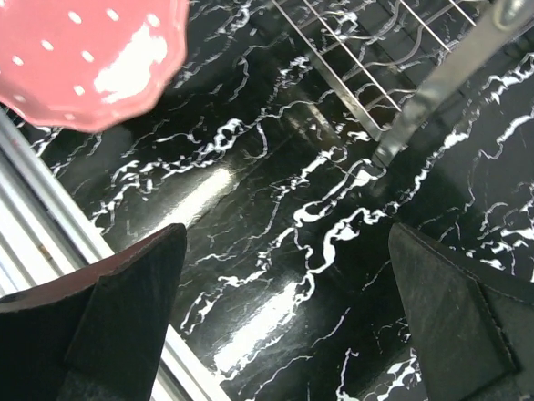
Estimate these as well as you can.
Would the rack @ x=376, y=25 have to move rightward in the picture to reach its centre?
No.
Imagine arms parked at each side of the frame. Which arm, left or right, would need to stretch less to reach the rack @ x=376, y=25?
Right.
